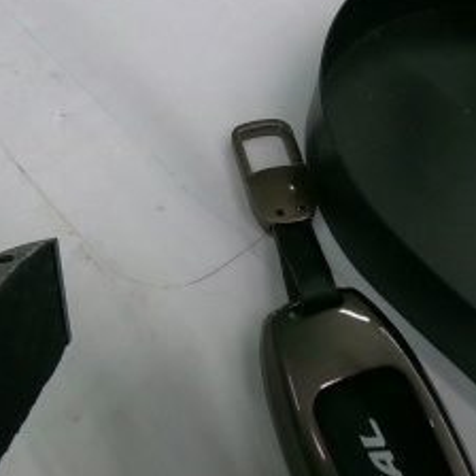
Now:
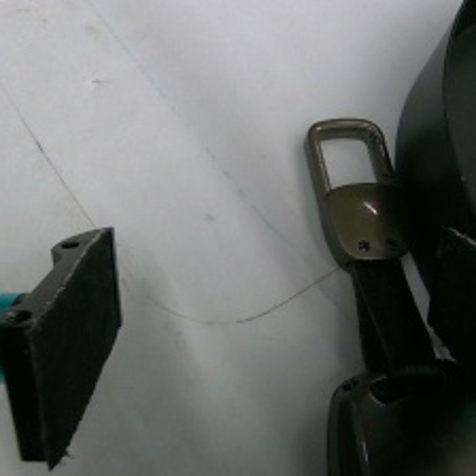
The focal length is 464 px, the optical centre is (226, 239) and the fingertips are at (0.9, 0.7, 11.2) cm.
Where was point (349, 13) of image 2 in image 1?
[262, 40]
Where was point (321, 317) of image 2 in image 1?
[254, 273]
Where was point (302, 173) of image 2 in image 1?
[231, 165]
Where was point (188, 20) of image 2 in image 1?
[131, 59]
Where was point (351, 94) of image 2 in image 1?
[269, 101]
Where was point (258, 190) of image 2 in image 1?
[197, 182]
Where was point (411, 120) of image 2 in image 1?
[311, 115]
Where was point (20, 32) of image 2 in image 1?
out of view
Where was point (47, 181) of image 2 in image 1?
[29, 194]
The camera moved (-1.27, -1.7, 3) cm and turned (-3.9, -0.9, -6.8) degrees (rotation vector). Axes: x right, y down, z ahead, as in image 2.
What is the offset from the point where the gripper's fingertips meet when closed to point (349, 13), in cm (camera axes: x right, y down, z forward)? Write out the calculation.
Match in image 1: (262, 40)
Lens distortion: small
Without the rotation = (262, 40) rotated by (3.9, 0.9, 6.8) degrees = (297, 7)
Parallax in x = 297 - 349 = -52 px
Pixels from centre = 297 - 226 = 71 px
Depth = (focal length * move right - pixels from centre * move ahead) / parallax = (464 * (-1.27) - 71 * 3) / (-52) = (-589.28 - 213) / (-52) = -802.28 / (-52) = 15.4 cm
Right of the camera = (x - centre x) * depth / focal length = (349 - 226) * 15.4 / 464 = 4.1 cm
Down from the camera = (y - centre y) * depth / focal length = (13 - 239) * 15.4 / 464 = -7.5 cm
Offset = (right, down, depth) - fingertips = (4.1, -7.5, 15.4) - (0.9, 0.7, 11.2) = (3.2, -8.2, 4.2) cm
Between the fingers? no
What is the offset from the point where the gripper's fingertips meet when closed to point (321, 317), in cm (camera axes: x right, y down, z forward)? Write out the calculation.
Match in image 1: (254, 273)
Lens distortion: small
Without the rotation = (254, 273) rotated by (3.9, 0.9, 6.8) degrees = (259, 245)
Parallax in y = 245 - 317 = -72 px
Pixels from centre = 245 - 239 = 6 px
Depth = (focal length * move down - pixels from centre * move ahead) / parallax = (464 * (-1.7) - 6 * 3) / (-72) = (-788.8 - 18) / (-72) = -806.8 / (-72) = 11.2 cm
Right of the camera = (x - centre x) * depth / focal length = (321 - 226) * 11.2 / 464 = 2.3 cm
Down from the camera = (y - centre y) * depth / focal length = (317 - 239) * 11.2 / 464 = 1.9 cm
Offset = (right, down, depth) - fingertips = (2.3, 1.9, 11.2) - (0.9, 0.7, 11.2) = (1.4, 1.2, 0.0) cm
Between the fingers? maybe
